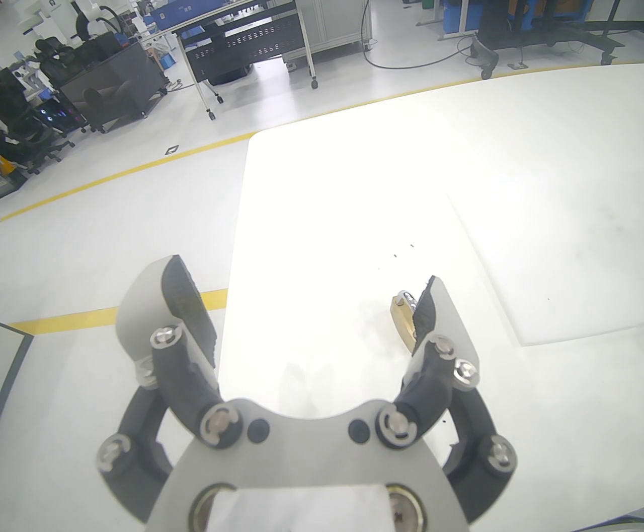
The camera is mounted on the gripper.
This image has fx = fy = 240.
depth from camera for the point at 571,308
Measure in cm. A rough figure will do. ~20 cm
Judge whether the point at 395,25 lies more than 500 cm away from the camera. no
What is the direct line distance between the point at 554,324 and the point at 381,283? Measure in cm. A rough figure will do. ~16 cm
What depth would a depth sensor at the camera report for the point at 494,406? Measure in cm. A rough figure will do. ~19 cm
